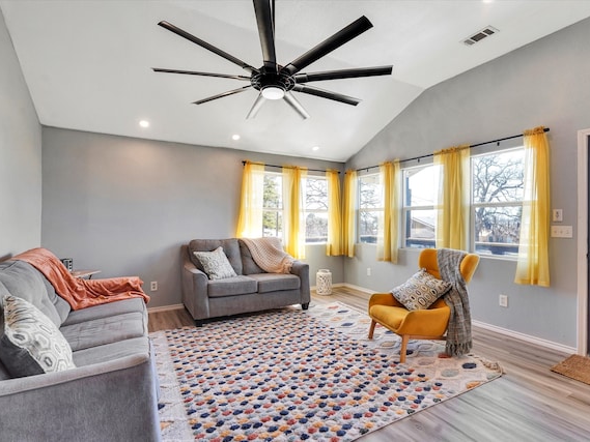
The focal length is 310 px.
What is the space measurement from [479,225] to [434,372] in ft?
6.60

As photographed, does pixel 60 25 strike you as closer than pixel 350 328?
Yes

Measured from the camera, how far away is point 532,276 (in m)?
3.07

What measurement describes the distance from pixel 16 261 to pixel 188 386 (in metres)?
1.51

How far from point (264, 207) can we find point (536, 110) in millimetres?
3676

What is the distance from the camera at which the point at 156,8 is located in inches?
102

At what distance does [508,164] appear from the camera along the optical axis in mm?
3462

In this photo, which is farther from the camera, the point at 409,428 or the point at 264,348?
the point at 264,348

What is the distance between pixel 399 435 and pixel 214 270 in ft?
8.97

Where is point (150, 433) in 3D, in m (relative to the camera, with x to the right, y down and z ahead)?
(-0.55, 0.81, 1.16)

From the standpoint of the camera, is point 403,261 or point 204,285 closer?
point 204,285

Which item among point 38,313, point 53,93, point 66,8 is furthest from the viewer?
point 53,93

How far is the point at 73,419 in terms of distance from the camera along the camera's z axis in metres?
1.06

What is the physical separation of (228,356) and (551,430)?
2.30 metres

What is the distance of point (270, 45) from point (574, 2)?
275 centimetres

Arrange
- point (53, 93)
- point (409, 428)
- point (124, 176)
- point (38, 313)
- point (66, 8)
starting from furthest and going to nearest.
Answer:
point (124, 176)
point (53, 93)
point (66, 8)
point (409, 428)
point (38, 313)

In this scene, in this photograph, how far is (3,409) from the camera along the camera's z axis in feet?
3.24

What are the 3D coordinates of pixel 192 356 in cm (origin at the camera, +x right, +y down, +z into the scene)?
(-92, 122, 275)

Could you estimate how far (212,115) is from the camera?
13.1 feet

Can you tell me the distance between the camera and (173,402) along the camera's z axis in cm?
206

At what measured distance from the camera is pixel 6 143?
2426mm

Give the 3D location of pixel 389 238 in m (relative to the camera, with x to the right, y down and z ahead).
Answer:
(1.43, 0.27, 4.68)

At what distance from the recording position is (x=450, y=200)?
3.84 metres
